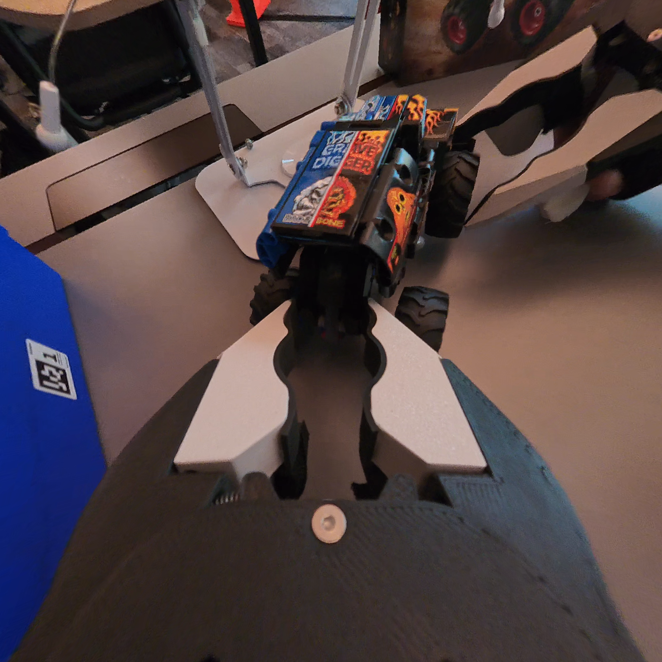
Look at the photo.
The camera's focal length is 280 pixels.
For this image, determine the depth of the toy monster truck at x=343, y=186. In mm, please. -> About 108 millimeters.
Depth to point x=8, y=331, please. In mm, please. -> About 170 millimeters.
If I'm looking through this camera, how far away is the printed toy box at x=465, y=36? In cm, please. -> About 31.5 centimeters.
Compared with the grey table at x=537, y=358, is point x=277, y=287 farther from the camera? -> No.
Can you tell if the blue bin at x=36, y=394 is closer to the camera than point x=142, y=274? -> Yes.
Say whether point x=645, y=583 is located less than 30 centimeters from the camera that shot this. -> Yes.
